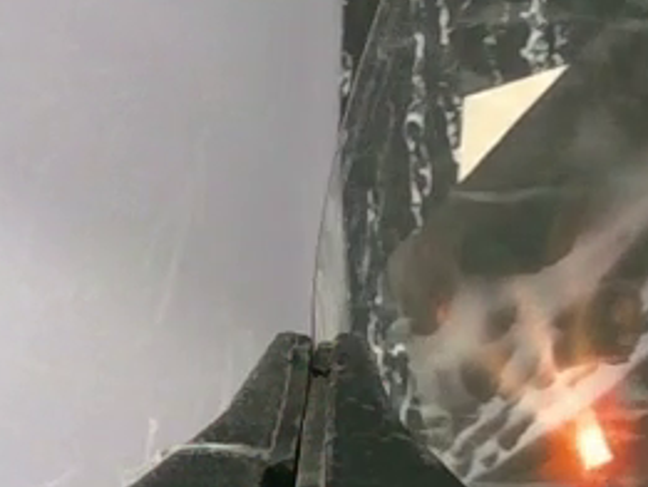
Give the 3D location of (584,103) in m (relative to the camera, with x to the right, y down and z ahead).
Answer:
(0.159, -0.085, 0.650)

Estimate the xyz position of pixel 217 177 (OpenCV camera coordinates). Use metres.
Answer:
(-0.085, -0.053, 0.874)

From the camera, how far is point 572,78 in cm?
66.3

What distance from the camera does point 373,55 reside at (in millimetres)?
889

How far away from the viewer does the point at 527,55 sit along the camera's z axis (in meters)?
0.71

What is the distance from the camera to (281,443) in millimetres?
101

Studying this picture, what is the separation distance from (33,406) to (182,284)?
14.5cm

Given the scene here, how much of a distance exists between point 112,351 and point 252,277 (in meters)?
0.13

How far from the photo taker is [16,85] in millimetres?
809

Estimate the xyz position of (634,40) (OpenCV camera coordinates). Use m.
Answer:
(0.181, -0.118, 0.618)

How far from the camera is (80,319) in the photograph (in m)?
0.81

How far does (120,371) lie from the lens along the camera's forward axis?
0.81 m

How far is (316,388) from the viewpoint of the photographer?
0.388ft

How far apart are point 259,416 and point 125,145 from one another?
75.2 centimetres

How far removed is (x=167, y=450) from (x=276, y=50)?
1.127 ft

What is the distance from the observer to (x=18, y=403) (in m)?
0.78
